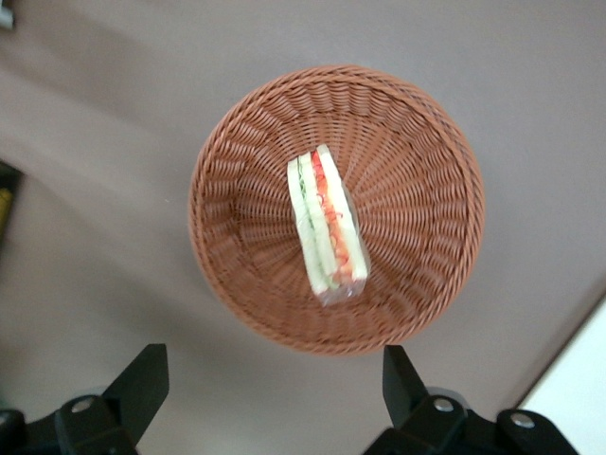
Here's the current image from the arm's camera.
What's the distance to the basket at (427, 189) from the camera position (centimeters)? approximately 39.0 centimeters
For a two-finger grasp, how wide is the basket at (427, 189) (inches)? approximately 11.3 inches
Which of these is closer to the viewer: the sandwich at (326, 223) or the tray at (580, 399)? the sandwich
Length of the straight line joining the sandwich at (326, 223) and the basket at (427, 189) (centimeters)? approximately 13.4 centimeters
